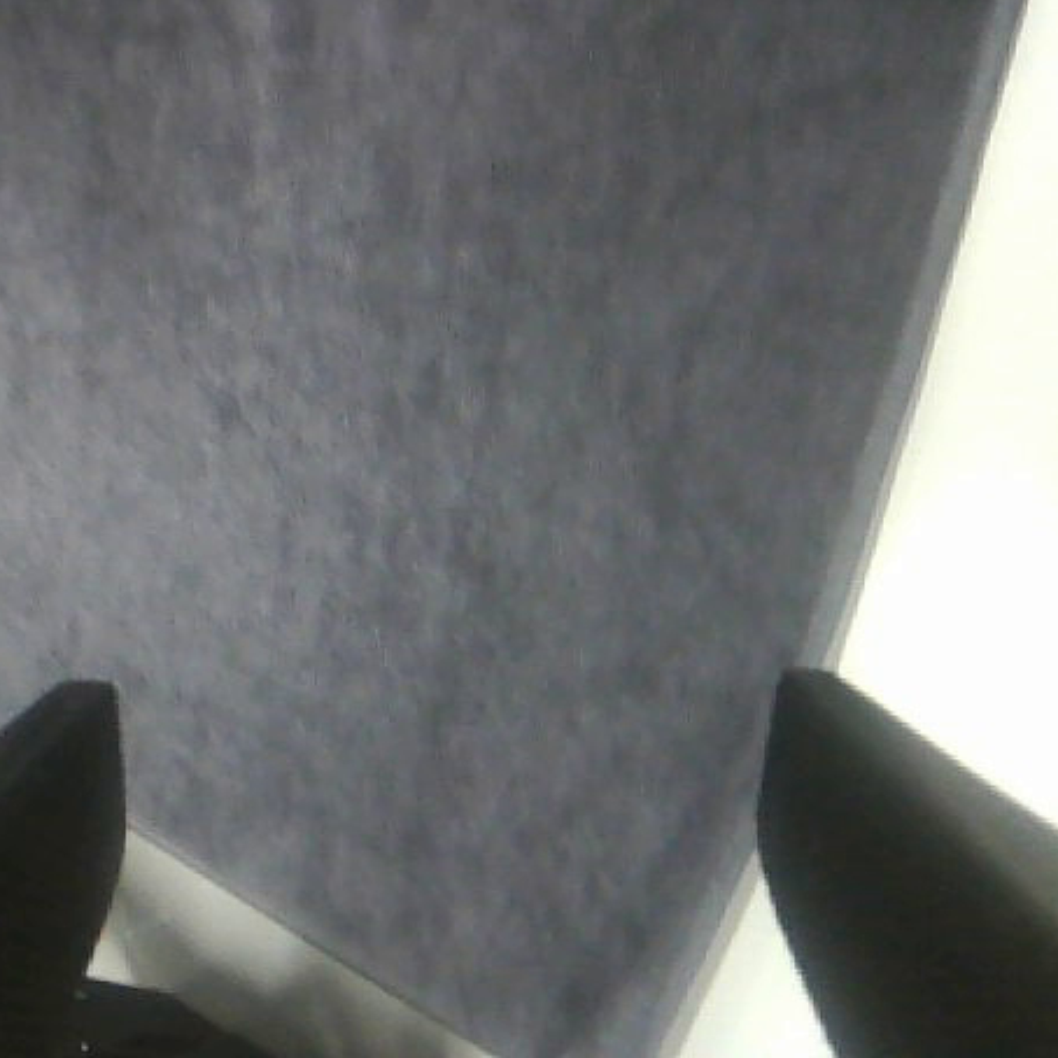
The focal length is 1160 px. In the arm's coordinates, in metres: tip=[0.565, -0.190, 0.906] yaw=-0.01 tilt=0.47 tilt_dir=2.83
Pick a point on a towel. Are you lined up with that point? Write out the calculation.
Towel: at (415, 404)
Going straight down, the gripper lands at: (725, 462)
Gap right in the picture ≈ -0.075 m
Gap up in the picture ≈ 0.006 m
Picture right, in the arm's axes = (cos(yaw), sin(yaw)) = (cos(-0.01), sin(-0.01)) = (1.000, -0.010)
Picture up, in the arm's axes = (-sin(yaw), cos(yaw)) = (0.010, 1.000)
Move = gap right × picture right + gap up × picture up = -0.075 × (1.000, -0.010) + 0.006 × (0.010, 1.000) = (-0.075, 0.007) m
Goal = tip + move = (0.565, -0.190) + (-0.075, 0.007) = (0.490, -0.183) m
Length of the move = √((-0.075)² + 0.007²) = 0.075 m
Lined up (within 0.02 m)? 0.075 ≥ 0.02, so no
